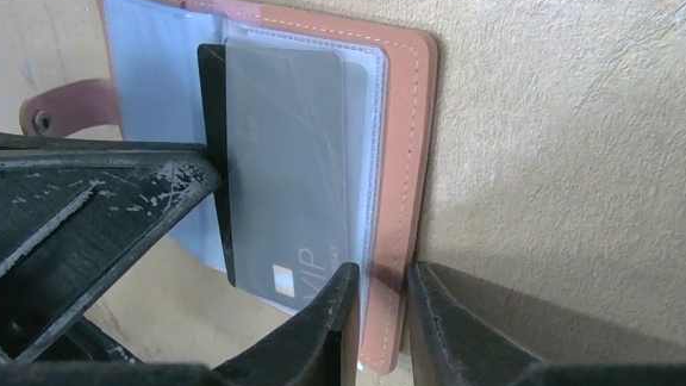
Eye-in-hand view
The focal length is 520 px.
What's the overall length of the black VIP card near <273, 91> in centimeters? 8.6
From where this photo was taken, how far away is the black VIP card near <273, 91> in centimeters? 15.0
